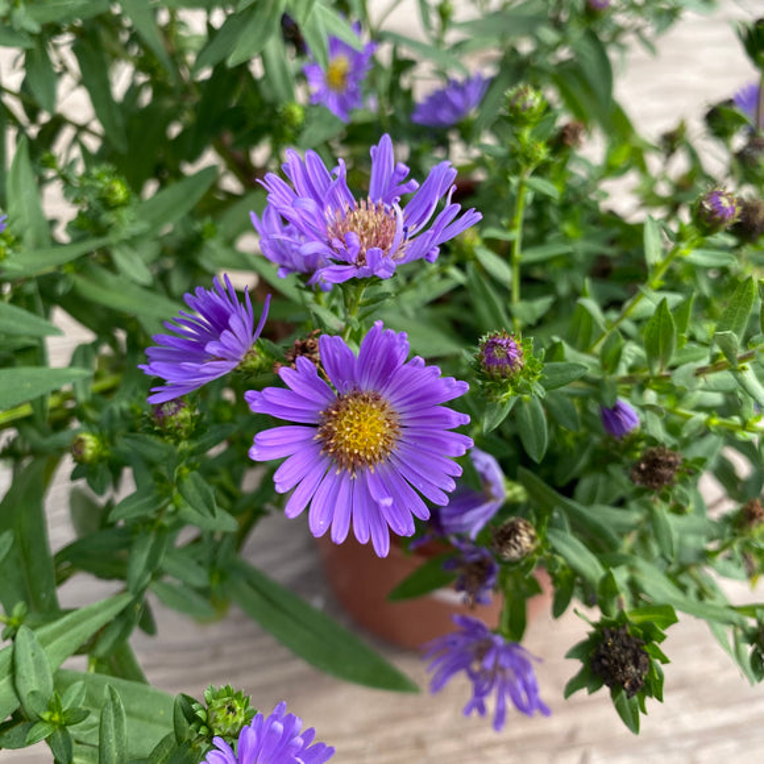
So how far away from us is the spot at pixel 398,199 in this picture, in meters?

0.205

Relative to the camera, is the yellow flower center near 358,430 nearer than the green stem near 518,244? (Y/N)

Y

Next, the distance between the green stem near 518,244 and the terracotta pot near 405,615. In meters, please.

0.100

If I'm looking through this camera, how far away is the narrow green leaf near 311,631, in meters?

0.271

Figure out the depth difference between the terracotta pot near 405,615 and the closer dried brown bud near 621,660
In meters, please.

0.084

